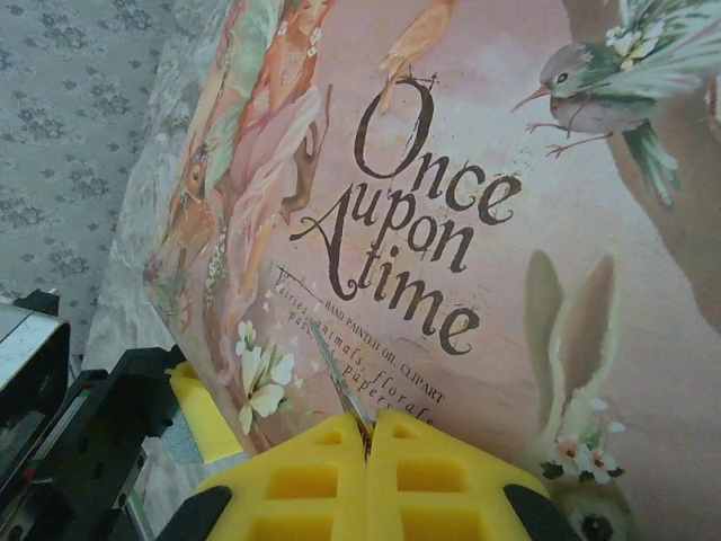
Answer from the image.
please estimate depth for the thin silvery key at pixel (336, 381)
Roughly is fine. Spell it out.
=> Eleven centimetres.
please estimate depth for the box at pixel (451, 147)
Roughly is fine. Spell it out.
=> Ten centimetres.
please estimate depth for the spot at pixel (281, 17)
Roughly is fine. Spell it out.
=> Seventeen centimetres.
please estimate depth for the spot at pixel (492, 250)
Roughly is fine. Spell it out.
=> Nine centimetres.
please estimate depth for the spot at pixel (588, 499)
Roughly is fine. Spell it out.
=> Seven centimetres.
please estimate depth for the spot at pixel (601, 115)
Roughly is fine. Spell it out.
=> Eight centimetres.
